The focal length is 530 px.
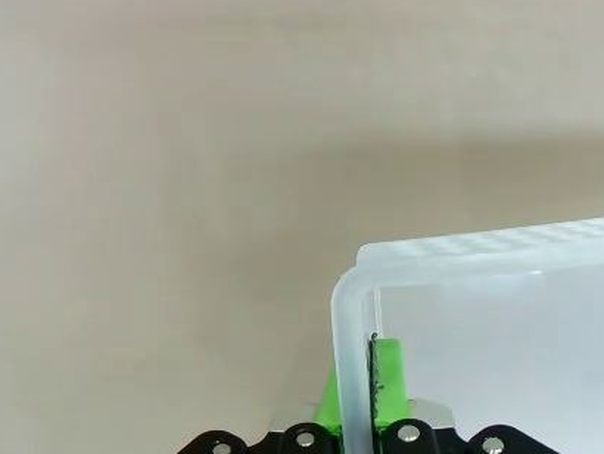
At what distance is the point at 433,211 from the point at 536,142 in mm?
55

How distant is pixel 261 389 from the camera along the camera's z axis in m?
0.259

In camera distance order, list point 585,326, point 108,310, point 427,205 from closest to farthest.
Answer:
point 585,326
point 427,205
point 108,310

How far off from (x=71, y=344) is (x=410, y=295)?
18.3 centimetres

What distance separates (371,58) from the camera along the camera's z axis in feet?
0.703

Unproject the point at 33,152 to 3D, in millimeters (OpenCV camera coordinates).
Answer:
(-134, -36, 241)

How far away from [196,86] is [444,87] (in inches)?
4.19

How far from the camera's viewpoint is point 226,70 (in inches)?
8.73

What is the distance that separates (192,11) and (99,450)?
0.243m

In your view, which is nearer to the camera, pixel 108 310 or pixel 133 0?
pixel 133 0

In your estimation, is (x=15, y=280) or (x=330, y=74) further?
(x=15, y=280)

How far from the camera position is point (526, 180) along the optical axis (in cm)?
21.9

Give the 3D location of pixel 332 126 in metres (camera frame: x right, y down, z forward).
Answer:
(0.012, -0.043, 0.223)

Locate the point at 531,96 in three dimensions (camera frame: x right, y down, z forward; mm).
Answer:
(98, -56, 211)

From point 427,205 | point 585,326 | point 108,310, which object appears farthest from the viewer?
point 108,310

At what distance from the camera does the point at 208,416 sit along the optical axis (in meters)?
0.267

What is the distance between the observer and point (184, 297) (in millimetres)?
250

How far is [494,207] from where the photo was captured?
8.80 inches

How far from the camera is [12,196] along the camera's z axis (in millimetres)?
248

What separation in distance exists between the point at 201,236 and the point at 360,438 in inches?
5.80

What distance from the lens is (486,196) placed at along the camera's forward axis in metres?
0.223

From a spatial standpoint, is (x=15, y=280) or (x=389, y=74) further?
(x=15, y=280)

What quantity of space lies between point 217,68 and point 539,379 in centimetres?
18.9
